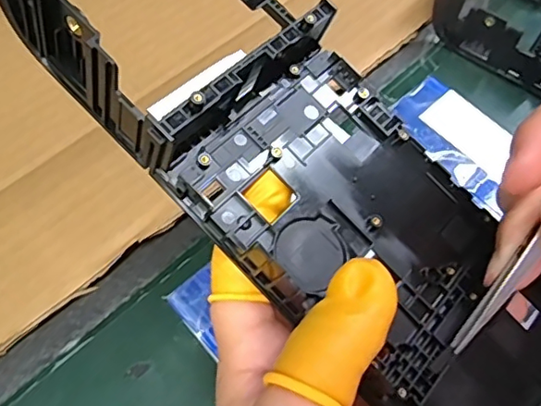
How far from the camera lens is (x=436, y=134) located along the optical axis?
0.960 ft

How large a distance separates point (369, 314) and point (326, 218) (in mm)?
42

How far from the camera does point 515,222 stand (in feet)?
0.538

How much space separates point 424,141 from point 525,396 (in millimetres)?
147

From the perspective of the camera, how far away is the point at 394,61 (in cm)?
32.3

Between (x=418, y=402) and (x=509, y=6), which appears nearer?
(x=418, y=402)

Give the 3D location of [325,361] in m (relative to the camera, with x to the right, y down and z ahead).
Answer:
(0.012, 0.035, 0.130)

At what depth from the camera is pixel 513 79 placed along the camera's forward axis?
320 mm

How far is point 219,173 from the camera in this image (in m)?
0.166

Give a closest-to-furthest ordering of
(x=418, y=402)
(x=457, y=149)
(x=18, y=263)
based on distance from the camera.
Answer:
1. (x=418, y=402)
2. (x=18, y=263)
3. (x=457, y=149)

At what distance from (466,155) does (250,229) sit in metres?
0.168

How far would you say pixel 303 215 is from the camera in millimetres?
169

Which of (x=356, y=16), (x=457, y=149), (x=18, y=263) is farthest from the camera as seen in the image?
(x=356, y=16)

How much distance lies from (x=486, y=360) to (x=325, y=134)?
8.4cm

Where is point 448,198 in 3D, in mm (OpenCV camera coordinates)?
(59, -2, 186)

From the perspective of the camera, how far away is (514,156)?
15.6 cm

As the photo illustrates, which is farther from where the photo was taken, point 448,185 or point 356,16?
point 356,16

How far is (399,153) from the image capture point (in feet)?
0.609

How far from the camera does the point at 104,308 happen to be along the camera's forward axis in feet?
0.822

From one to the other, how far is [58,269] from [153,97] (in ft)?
0.328

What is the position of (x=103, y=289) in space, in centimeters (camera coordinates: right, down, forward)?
(-7.5, 3.8, 25.4)

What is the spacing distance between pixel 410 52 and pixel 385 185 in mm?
177
